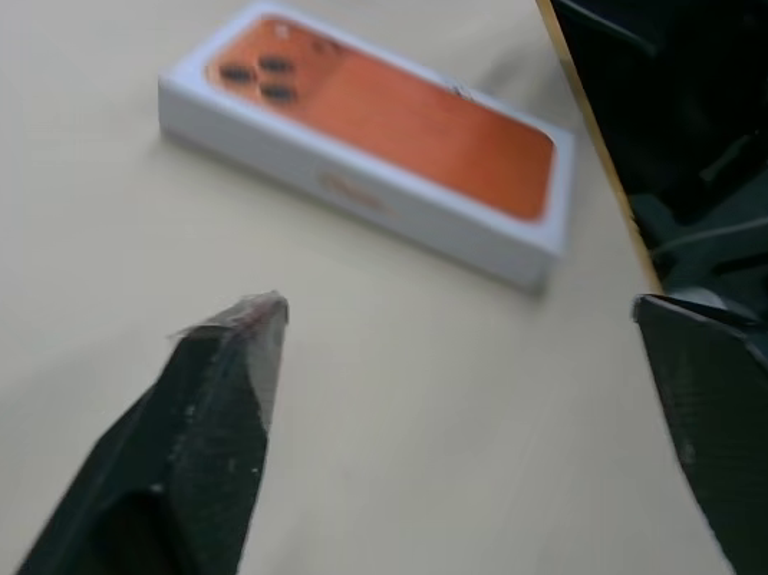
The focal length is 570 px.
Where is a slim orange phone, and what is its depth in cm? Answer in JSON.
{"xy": [286, 68], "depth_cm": 22.5}
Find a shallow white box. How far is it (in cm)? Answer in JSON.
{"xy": [294, 99], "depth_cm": 21.4}
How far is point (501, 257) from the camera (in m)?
0.216
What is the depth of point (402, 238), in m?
0.216
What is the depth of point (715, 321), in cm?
7.9
